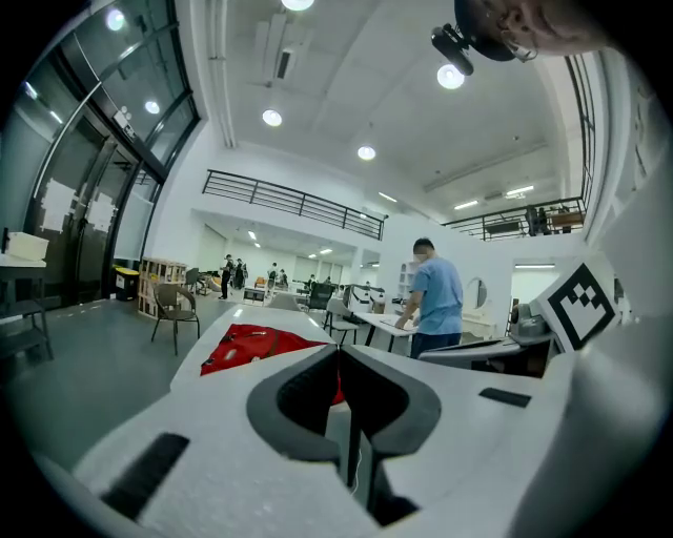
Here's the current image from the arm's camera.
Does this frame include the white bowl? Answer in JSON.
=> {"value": false}
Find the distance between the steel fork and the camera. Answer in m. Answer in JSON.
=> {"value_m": null}
